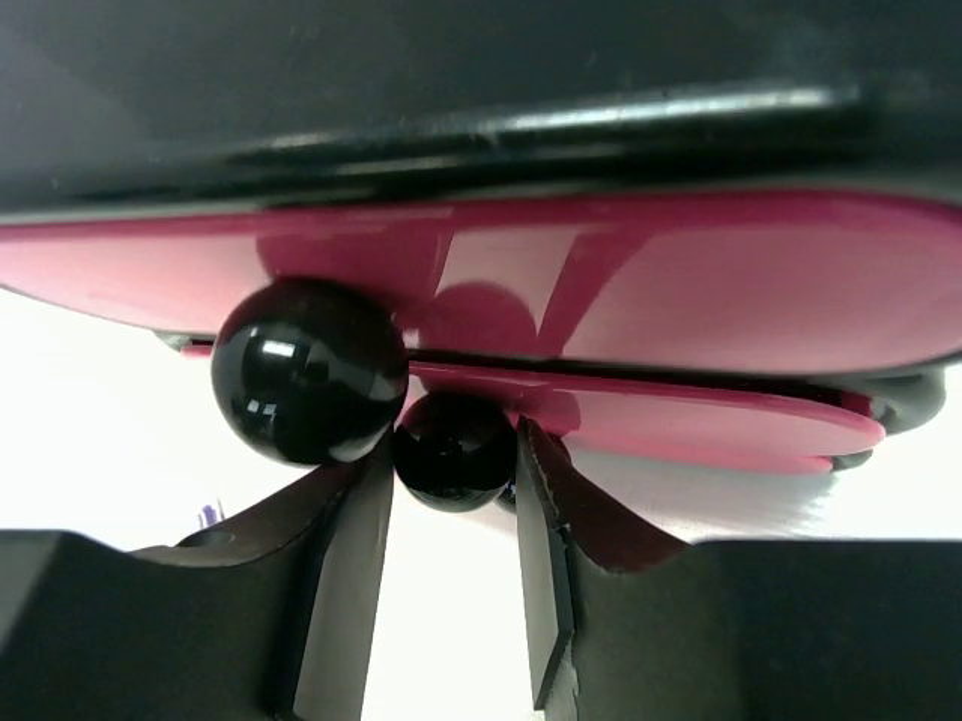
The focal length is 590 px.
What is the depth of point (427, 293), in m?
0.084
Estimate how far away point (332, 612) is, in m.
0.086
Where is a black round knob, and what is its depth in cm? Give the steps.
Position in the image: (308, 367)
Edge pixels: (212, 373), (406, 373)
Apparent span = 406 - 212 = 194 px
Actual span ≈ 2.9 cm
Depth = focal length * actual span / apparent span = 590 * 2.9 / 194 = 8.8 cm
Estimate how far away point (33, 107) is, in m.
0.085
